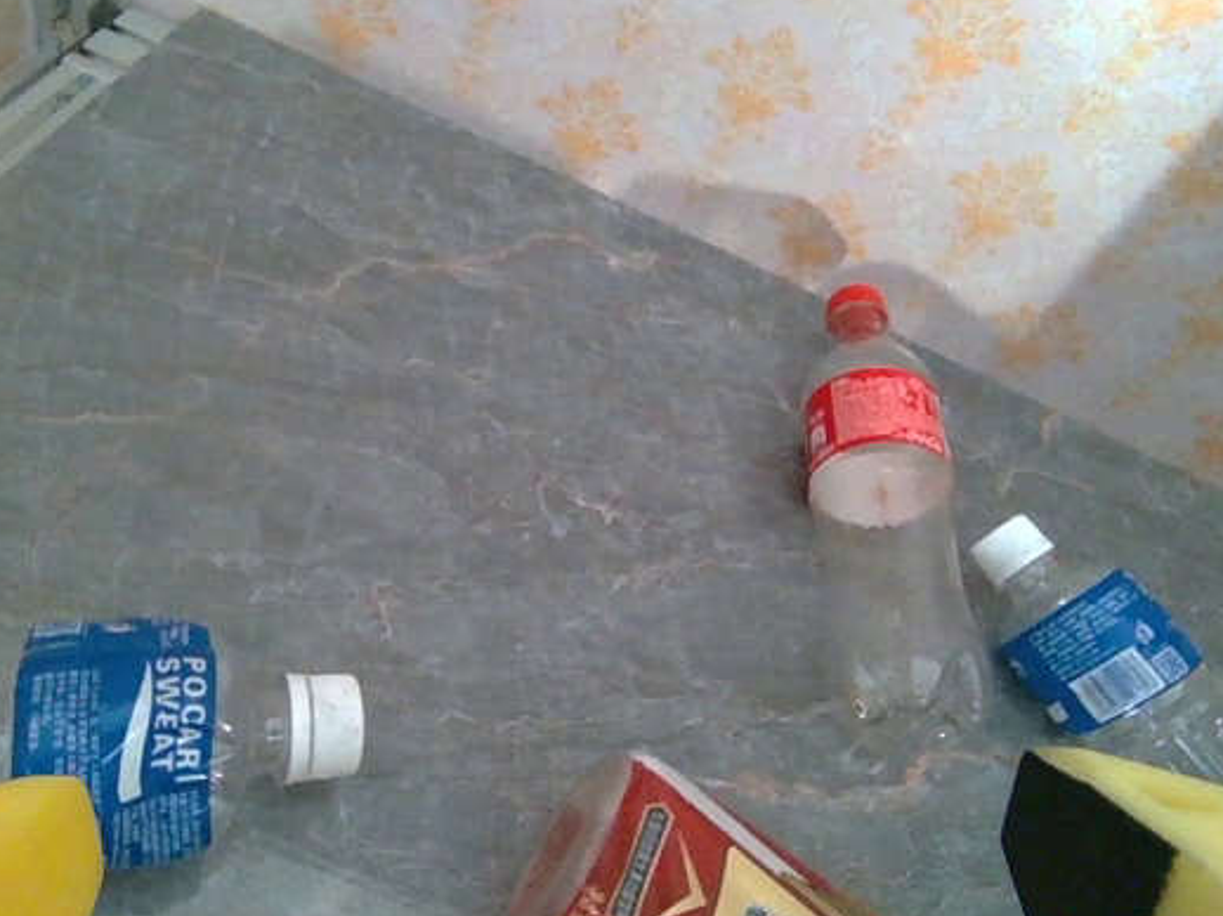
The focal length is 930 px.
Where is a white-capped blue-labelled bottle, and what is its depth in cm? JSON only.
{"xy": [1091, 643], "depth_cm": 37.7}
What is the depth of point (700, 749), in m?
0.349
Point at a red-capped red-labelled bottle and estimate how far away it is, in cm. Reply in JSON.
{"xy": [907, 652], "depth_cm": 34.4}
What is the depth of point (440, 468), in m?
0.385
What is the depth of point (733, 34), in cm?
45.6
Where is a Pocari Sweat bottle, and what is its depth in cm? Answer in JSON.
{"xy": [147, 711], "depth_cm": 23.3}
